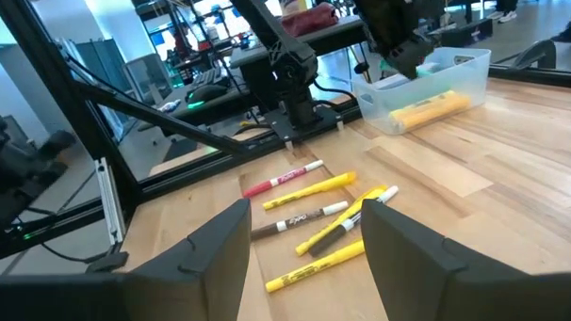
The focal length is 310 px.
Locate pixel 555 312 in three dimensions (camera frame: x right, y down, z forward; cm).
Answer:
(3.6, 2.0, 4.1)

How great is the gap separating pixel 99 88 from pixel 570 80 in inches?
28.87

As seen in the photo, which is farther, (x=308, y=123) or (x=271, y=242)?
(x=308, y=123)

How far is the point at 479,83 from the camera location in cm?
49.2

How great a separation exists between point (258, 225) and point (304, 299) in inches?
5.42

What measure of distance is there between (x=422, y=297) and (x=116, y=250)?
0.477 meters

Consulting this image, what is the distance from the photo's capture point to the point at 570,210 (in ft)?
0.912

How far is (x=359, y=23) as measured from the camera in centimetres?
87.7

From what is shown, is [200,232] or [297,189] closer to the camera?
[200,232]

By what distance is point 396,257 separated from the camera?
0.267 ft

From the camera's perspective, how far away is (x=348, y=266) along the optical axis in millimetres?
296

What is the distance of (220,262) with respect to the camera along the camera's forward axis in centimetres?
6.7

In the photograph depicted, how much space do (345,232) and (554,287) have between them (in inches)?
11.94

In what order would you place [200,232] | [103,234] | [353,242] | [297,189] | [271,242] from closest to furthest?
[200,232] → [353,242] → [271,242] → [297,189] → [103,234]

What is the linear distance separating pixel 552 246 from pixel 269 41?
0.485 meters

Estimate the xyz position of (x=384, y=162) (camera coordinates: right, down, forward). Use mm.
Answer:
(143, 3, 441)

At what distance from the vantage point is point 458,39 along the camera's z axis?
3626 millimetres

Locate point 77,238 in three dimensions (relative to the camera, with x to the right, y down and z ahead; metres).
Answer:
(-0.373, 0.140, 0.538)

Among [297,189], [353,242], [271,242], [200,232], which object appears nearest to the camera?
[200,232]

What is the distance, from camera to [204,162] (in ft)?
1.978

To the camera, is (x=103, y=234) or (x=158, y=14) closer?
(x=103, y=234)

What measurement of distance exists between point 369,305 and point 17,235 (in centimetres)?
62.2

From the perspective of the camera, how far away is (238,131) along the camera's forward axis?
75.5cm
